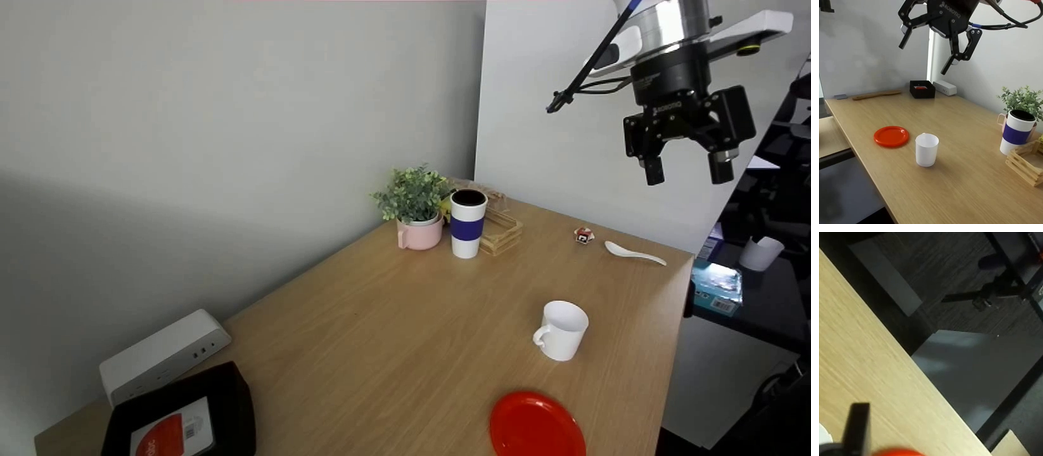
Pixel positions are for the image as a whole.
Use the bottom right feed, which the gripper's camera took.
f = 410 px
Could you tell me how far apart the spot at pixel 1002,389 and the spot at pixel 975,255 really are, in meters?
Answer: approximately 0.647 meters
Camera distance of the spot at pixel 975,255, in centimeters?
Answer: approximately 141.1 centimeters
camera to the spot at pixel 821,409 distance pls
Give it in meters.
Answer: approximately 0.472 meters
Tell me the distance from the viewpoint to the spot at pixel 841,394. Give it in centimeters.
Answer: approximately 48.4 centimeters
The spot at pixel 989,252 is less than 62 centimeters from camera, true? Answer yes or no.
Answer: no
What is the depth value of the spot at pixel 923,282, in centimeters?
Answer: approximately 132.7 centimeters
